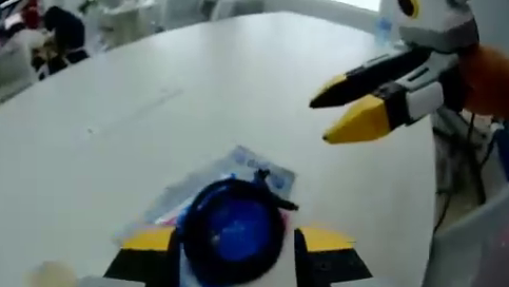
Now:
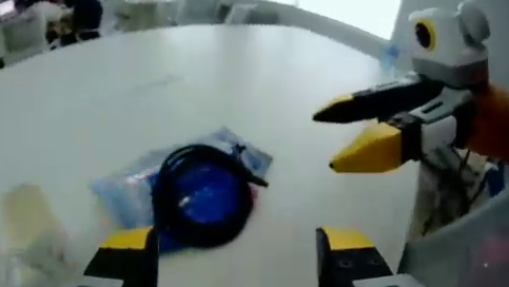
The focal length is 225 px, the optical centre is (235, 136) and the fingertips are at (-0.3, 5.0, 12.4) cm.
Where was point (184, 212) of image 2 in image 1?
[217, 250]
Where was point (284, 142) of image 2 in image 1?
[298, 147]
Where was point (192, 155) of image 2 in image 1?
[214, 186]
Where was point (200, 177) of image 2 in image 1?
[228, 210]
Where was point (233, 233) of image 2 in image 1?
[268, 265]
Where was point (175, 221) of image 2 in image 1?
[209, 261]
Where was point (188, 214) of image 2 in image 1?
[221, 253]
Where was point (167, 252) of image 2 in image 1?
out of view
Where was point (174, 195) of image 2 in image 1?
[204, 234]
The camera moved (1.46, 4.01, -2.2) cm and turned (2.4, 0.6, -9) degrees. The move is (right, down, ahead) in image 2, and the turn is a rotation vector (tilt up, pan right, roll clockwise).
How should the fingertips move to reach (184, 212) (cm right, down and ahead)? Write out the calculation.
Same point in image 1: (217, 250)
Lens distortion: too large to triangulate
Depth ~ 21.5 cm
Right of the camera ~ -5.2 cm
Down from the camera ~ 7.7 cm
Offset = (right, down, depth) - fingertips = (-5.2, 7.7, 21.5) - (-0.3, 5.0, 12.4) = (-4.9, 2.7, 9.1) cm
Between the fingers? no
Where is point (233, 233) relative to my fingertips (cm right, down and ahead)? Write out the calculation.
Same point in image 1: (268, 265)
Lens distortion: too large to triangulate
Depth ~ 21.9 cm
Right of the camera ~ -0.2 cm
Down from the camera ~ 10.2 cm
Offset = (right, down, depth) - fingertips = (-0.2, 10.2, 21.9) - (-0.3, 5.0, 12.4) = (0.1, 5.2, 9.5) cm
Between the fingers? no
